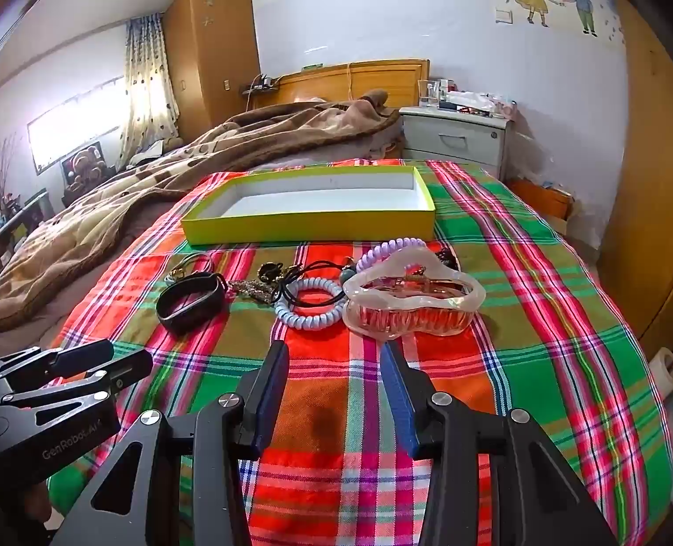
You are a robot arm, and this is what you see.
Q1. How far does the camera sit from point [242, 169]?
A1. 24.4 inches

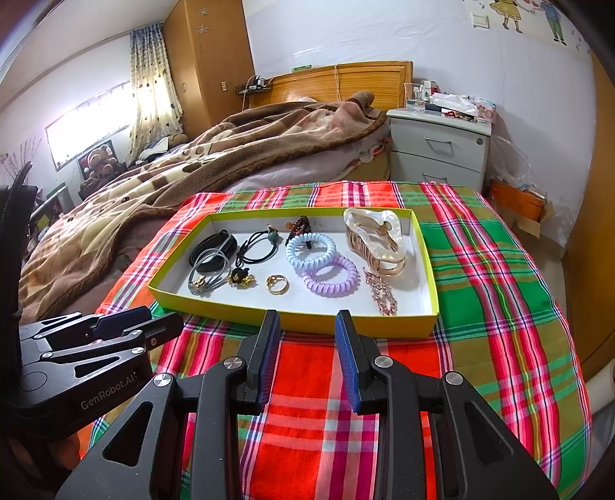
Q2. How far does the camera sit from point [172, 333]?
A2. 5.6 inches

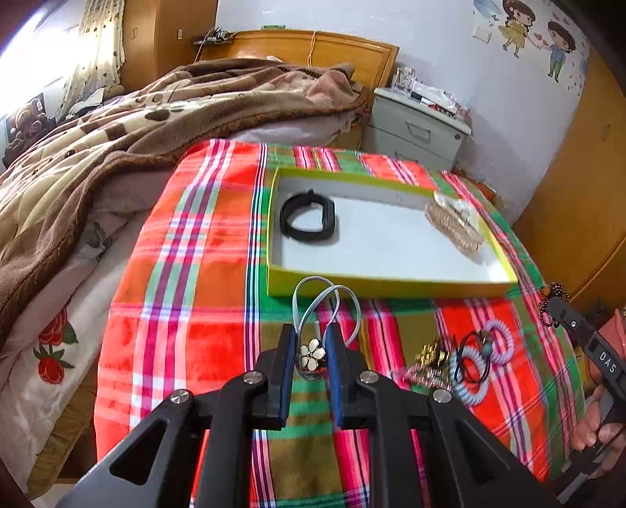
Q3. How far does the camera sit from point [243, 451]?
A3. 1.8 inches

